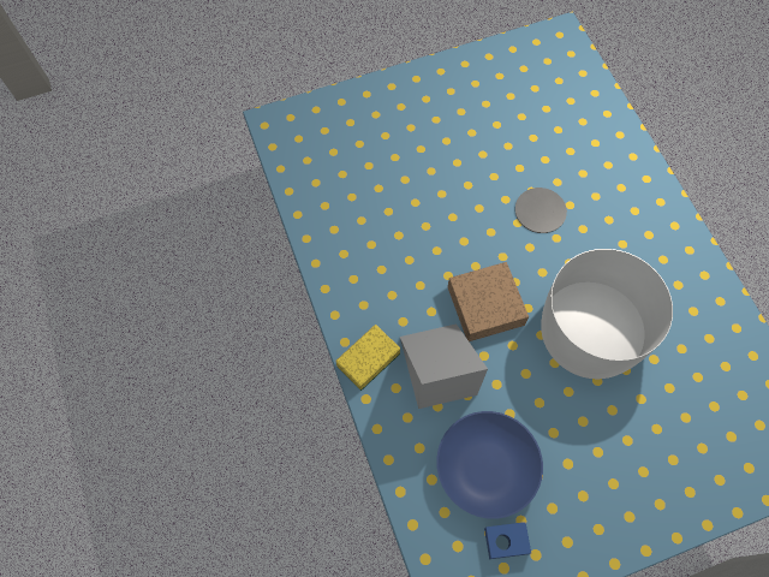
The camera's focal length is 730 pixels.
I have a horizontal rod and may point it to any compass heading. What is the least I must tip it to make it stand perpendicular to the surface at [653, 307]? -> ~3°.
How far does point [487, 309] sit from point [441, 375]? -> ~19.6 cm.
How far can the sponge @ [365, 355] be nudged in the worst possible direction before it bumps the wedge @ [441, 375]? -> ~0.7 cm.
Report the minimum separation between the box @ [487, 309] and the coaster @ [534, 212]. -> ~10.0 cm.
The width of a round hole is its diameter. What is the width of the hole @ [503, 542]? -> ~2.3 cm.
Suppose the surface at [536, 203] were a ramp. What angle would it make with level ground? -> ~0°.
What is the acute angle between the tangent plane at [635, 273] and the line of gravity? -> ~2°.
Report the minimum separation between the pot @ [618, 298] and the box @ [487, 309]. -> ~2.3 cm.
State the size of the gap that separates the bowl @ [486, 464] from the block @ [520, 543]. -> ~1.2 cm.
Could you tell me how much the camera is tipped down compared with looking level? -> ~67°.
